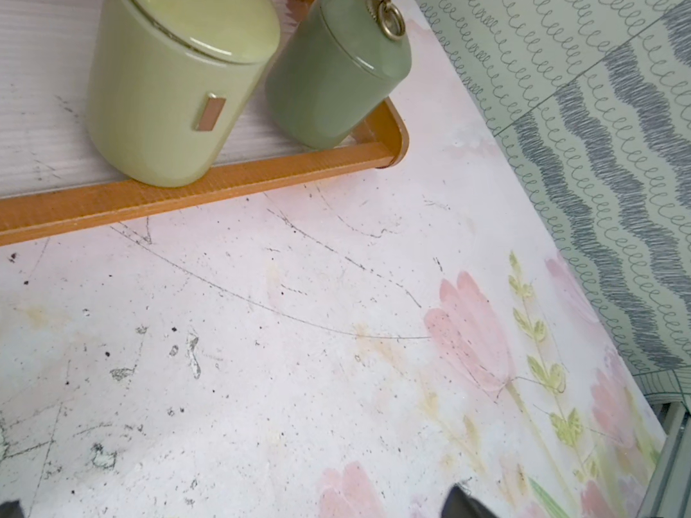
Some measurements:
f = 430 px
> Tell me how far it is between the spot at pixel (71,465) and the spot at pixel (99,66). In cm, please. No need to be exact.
17 centimetres.
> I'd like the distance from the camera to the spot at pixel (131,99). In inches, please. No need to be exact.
7 inches.
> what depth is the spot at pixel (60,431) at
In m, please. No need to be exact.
0.17 metres.
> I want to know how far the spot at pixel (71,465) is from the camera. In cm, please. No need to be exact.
17 centimetres.
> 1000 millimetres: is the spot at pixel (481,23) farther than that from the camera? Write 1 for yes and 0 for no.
0
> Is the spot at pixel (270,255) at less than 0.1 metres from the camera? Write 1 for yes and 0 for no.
0
